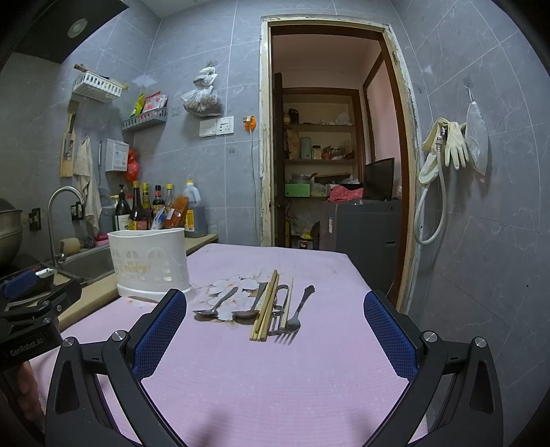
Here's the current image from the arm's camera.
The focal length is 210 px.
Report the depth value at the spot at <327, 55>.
The camera is 61.1 in from the spot at <327, 55>.

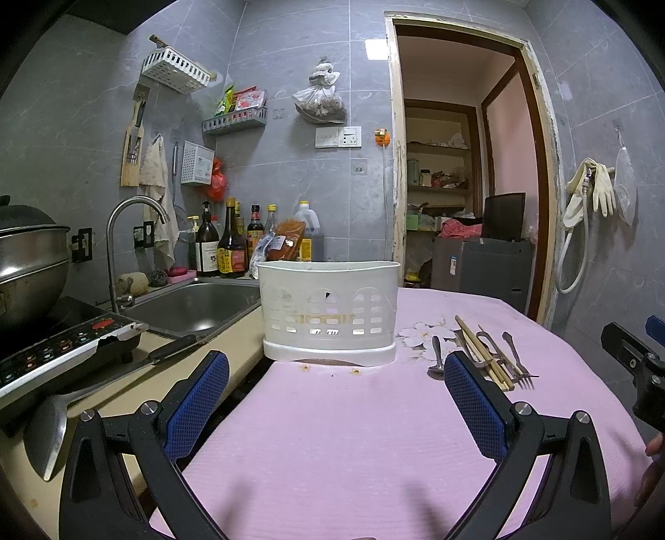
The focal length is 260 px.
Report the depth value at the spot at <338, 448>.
The camera is 7.2 in from the spot at <338, 448>.

